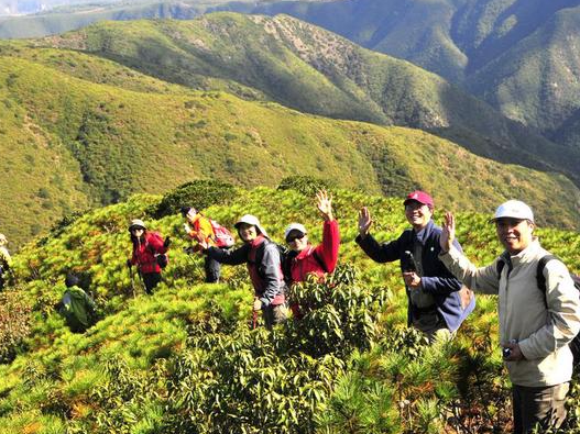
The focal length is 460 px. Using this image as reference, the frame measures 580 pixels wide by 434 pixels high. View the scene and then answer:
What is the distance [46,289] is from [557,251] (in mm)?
15686

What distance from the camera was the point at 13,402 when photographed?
820 cm

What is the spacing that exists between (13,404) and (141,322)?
3123 millimetres

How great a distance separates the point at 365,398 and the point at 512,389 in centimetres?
133

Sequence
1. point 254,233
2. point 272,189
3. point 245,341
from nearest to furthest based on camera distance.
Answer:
point 245,341 → point 254,233 → point 272,189

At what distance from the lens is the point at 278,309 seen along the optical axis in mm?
6643

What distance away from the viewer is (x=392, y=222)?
50.5 feet

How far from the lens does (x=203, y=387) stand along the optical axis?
12.9 feet

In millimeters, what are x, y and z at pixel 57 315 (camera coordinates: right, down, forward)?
(-6706, 2864, 13124)

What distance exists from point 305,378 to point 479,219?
12640mm

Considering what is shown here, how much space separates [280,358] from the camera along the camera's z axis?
4175 mm

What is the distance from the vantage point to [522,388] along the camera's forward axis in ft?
12.8

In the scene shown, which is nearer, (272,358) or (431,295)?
(272,358)

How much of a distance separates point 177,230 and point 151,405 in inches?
481

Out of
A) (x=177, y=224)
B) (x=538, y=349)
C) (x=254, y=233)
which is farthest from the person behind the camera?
(x=177, y=224)

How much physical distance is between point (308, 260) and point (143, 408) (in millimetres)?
2826

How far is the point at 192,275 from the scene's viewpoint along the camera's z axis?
13.6 metres

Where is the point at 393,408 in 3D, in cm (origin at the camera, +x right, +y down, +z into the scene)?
(97, 180, 434)

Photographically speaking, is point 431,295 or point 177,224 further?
point 177,224

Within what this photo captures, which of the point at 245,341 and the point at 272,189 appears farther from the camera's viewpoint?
the point at 272,189

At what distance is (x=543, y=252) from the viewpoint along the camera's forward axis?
12.6 ft

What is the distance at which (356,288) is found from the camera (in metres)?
4.17

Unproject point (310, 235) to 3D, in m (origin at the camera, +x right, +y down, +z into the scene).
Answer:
(0.62, 0.57, 13.80)
